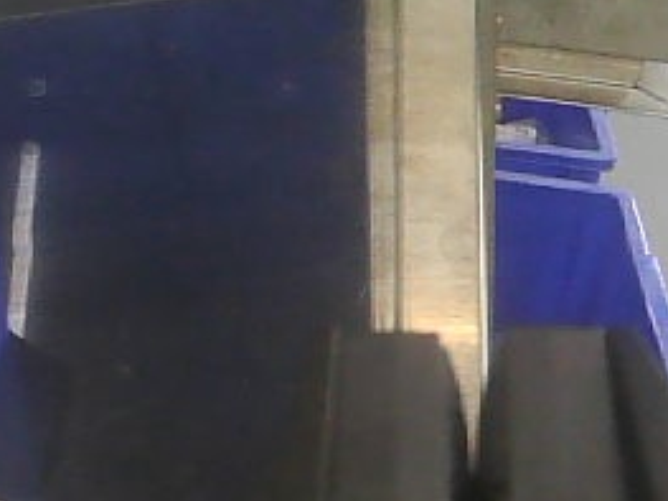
Q: Depth estimate for the surface at (659,461), please.
A) 13.4 centimeters
B) 9.4 centimeters
C) 6.7 centimeters
D) 4.7 centimeters
A: B)
Q: The surface at (623,105) and the surface at (585,474): distance?
A) 35.3 centimeters
B) 61.9 centimeters
C) 108.5 centimeters
D) 190.3 centimeters
A: B)
Q: Estimate the real-world distance between the surface at (186,314) and the surface at (448,179).
A) 5.6 centimeters
B) 10.9 centimeters
A: B)
Q: Length of the straight line joining the surface at (245,118) and the surface at (44,166)?
A) 7.3 centimeters
B) 3.8 centimeters
A: A)
